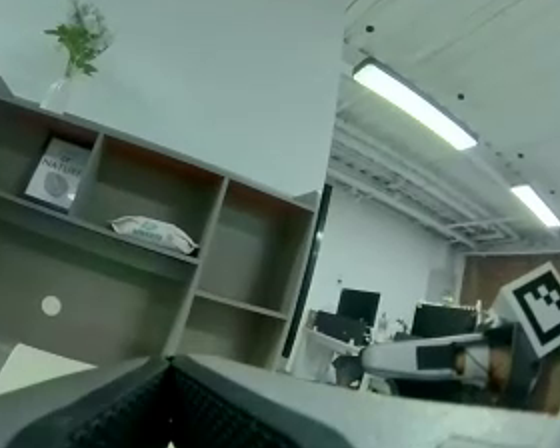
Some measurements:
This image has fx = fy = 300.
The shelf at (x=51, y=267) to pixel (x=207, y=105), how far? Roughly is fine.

Around 0.6 m.

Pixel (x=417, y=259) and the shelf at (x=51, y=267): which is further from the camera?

Pixel (x=417, y=259).

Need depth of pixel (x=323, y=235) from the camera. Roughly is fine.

Around 4.2 m.

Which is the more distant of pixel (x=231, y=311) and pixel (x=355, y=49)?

Pixel (x=355, y=49).

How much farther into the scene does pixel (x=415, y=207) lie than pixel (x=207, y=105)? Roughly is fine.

Around 3.8 m.

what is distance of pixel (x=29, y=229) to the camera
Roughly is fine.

Around 0.6 m.

